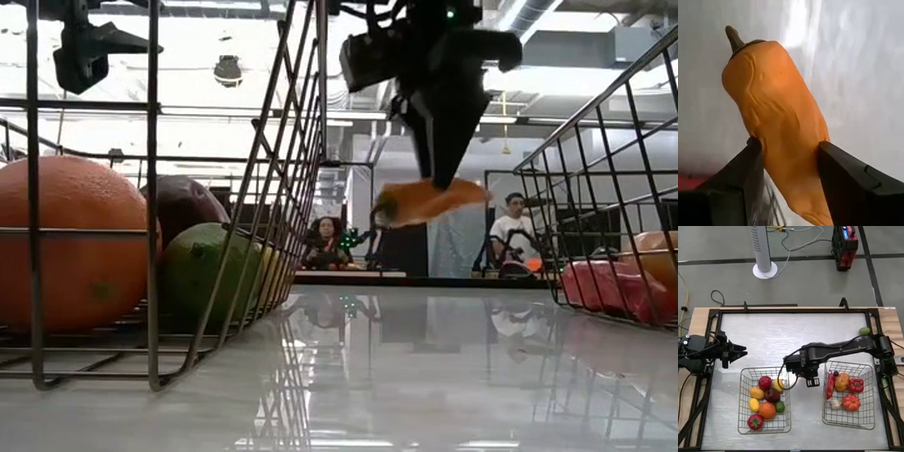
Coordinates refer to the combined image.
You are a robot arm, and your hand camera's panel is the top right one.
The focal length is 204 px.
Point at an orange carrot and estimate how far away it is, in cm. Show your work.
Pixel: (778, 119)
Edges: (756, 137), (818, 106)
Apparent span = √((818 − 756)² + (137 − 106)²) = 69 px
Actual span ≈ 3.6 cm
Depth = focal length × actual span ÷ apparent span = 204 × 3.6 ÷ 69 = 10.6 cm
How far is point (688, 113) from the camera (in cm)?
20.2
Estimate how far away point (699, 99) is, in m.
0.20
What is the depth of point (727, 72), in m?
0.10
